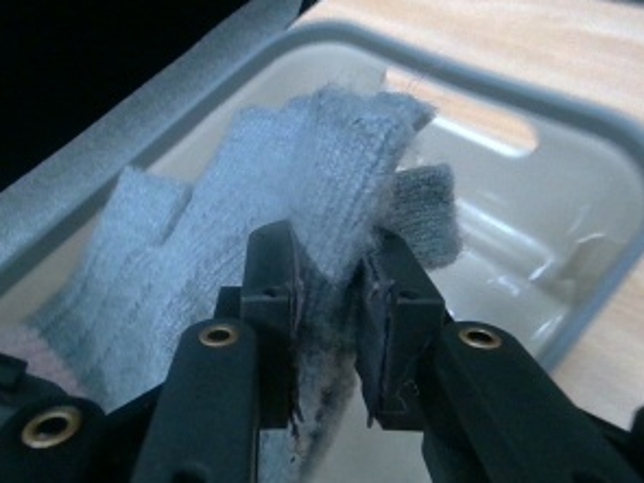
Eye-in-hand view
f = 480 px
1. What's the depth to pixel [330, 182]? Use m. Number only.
0.101
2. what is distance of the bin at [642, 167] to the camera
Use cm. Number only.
17.5
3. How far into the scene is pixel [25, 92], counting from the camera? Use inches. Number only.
38.4
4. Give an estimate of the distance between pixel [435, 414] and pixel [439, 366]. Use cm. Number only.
0.7
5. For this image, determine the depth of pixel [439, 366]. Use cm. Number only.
7.2
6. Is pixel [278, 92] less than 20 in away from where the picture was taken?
yes
